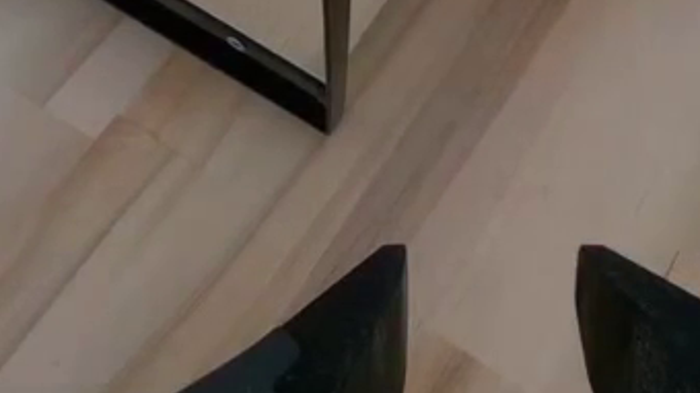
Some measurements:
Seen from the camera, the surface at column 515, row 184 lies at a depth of 26 centimetres.
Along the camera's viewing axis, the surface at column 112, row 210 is 25 centimetres out.
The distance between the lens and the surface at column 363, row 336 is 7 centimetres.
